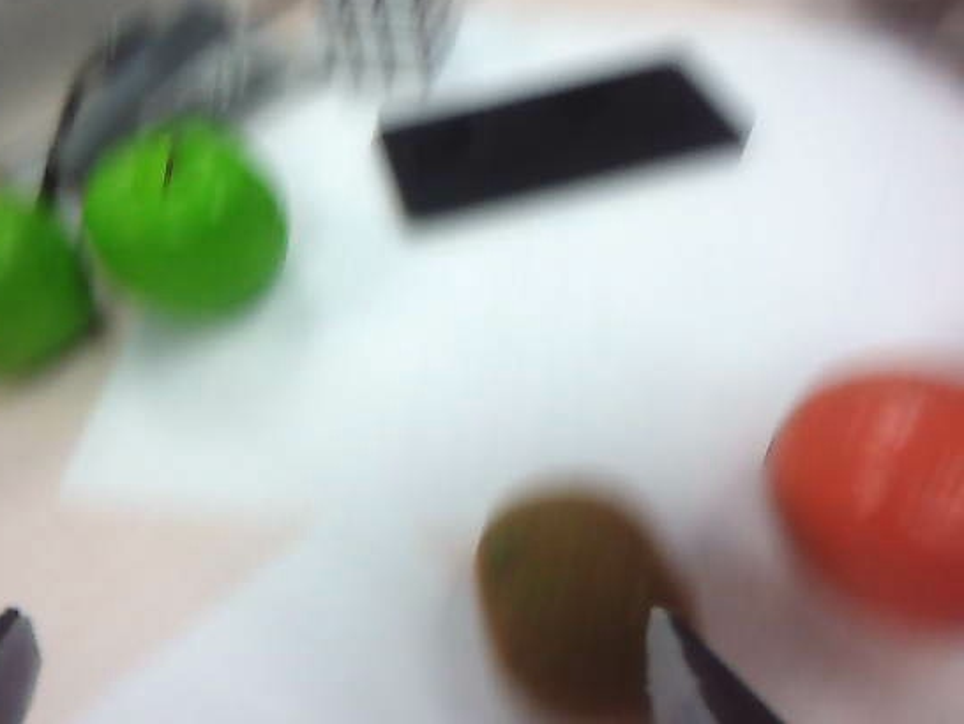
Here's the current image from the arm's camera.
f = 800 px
Sweeping upward from the bottom border of the picture, would the black phone located at (x=643, y=115) be reached before the brown kiwi located at (x=572, y=574)? No
Does the brown kiwi located at (x=572, y=574) fail to be nearer the lens than the black phone located at (x=643, y=115)? No
To drag a selection box from the center of the black phone located at (x=643, y=115) to the center of the brown kiwi located at (x=572, y=574) in top-origin pixel coordinates, would the y displacement be positive or negative? Positive
If the brown kiwi located at (x=572, y=574) and the black phone located at (x=643, y=115) were lined up directly in front of the lens without changing how far each is from it, which would stay fully visible, the brown kiwi located at (x=572, y=574) or the black phone located at (x=643, y=115)? The brown kiwi
